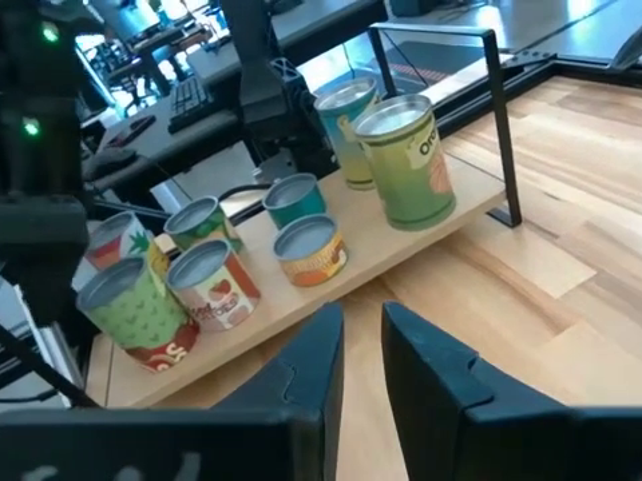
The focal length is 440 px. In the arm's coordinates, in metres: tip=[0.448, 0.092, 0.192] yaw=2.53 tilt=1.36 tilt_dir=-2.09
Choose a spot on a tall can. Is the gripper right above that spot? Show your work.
Tall can: pixel (343, 102)
Going straight down, the gripper lands: below the image
Gap right in the image ≈ -0.015 m
Gap up in the image ≈ 0.371 m
Image right, in the arm's axes = (cos(yaw), sin(yaw)) = (cos(2.53), sin(2.53)) = (-0.819, 0.574)
Image up, in the arm's axes = (-sin(yaw), cos(yaw)) = (-0.574, -0.819)
Move = gap right · image right + gap up · image up = -0.015 · (-0.819, 0.574) + 0.371 · (-0.574, -0.819) = (-0.201, -0.312) m
New position = tip + move = (0.448, 0.092) + (-0.201, -0.312) = (0.247, -0.220) m
Distance to move = √((-0.201)² + (-0.312)²) = 0.371 m
Lined up (within 0.02 m)? 0.371 ≥ 0.02, so no
